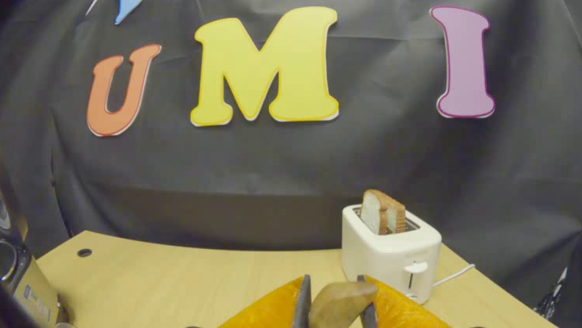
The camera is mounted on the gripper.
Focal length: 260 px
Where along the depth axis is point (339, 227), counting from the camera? About 574 mm.
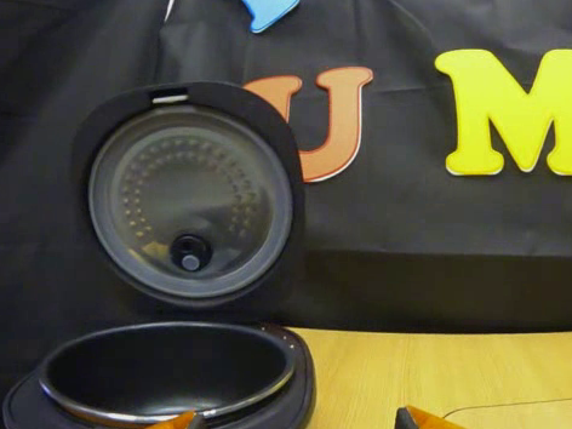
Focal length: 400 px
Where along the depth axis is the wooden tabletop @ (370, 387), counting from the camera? About 452 mm.
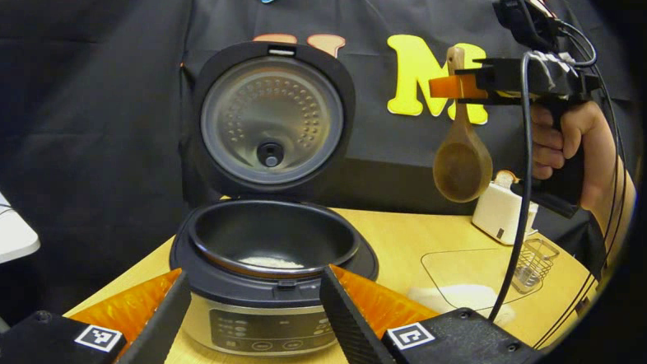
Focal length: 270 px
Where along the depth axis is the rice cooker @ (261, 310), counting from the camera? About 172 mm.
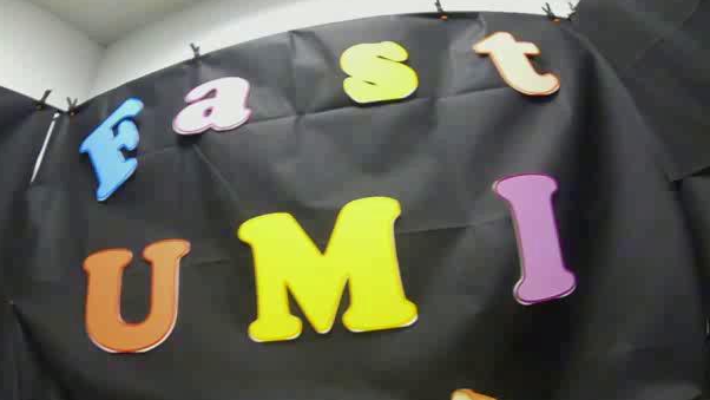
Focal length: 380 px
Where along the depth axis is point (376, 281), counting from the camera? About 659 mm.
